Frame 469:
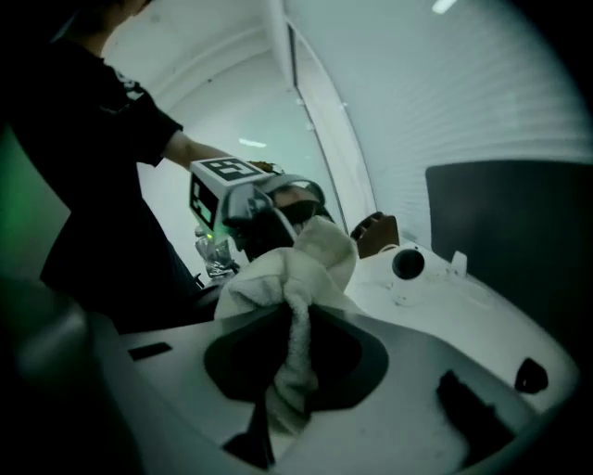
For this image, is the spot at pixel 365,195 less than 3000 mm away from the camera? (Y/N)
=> Y
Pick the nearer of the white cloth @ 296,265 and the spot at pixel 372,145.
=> The white cloth @ 296,265
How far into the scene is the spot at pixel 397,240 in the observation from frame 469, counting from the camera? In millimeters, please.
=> 426 mm
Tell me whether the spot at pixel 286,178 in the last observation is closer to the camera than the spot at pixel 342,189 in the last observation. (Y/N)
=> Y
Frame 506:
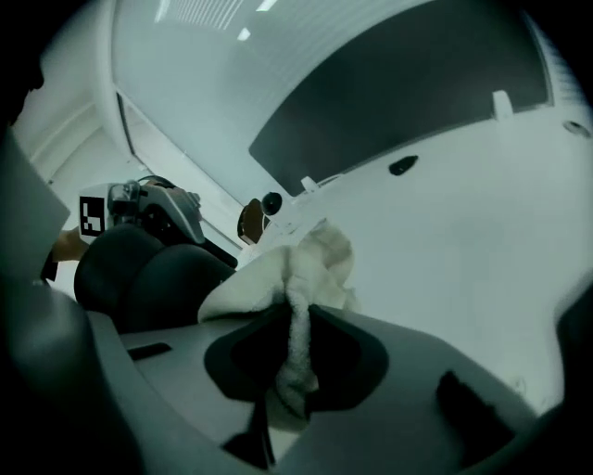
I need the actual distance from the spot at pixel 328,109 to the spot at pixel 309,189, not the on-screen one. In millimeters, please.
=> 241 mm
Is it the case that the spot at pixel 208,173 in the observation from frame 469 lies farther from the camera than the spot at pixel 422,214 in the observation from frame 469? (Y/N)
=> N
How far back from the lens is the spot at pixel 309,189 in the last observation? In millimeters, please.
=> 445 mm
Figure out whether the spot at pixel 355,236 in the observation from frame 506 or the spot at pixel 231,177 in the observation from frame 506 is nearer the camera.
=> The spot at pixel 355,236 in the observation from frame 506
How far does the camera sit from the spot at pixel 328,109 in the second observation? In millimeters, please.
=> 245 mm
